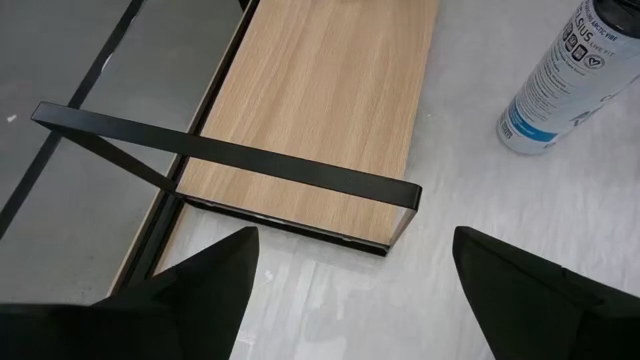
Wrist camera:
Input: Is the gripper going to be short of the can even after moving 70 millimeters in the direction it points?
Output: yes
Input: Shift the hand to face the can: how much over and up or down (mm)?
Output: 160 millimeters right, 54 millimeters up
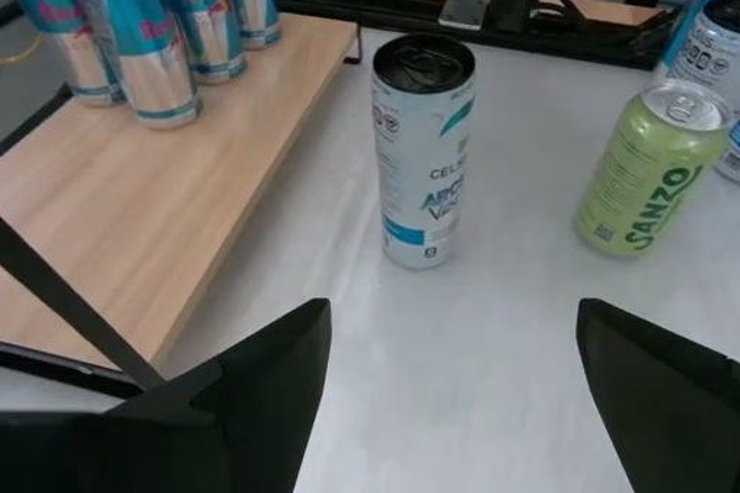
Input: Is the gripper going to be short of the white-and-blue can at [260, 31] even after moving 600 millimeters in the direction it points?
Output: no
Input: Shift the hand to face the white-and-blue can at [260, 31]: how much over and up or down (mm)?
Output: 148 millimeters left, 84 millimeters up
